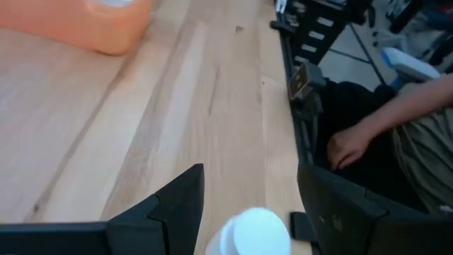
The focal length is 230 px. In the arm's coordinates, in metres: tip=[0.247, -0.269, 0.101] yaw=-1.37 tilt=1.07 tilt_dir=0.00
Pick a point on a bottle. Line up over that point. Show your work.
Bottle: pixel (251, 232)
Going straight down, the gripper lands at: (195, 231)
Error right in the picture ≈ 0.012 m
Error up in the picture ≈ -0.021 m
Picture right, in the arm's axes = (cos(yaw), sin(yaw)) = (cos(-1.37), sin(-1.37)) = (0.199, -0.980)
Picture up, in the arm's axes = (-sin(yaw), cos(yaw)) = (0.980, 0.199)
Move = error right × picture right + error up × picture up = 0.012 × (0.199, -0.980) + (-0.021) × (0.980, 0.199) = (-0.018, -0.016) m
New position = tip + move = (0.247, -0.269) + (-0.018, -0.016) = (0.229, -0.285) m
Length of the move = √((-0.018)² + (-0.016)²) = 0.024 m
Already lined up (within 0.02 m)? 0.024 ≥ 0.02, so no
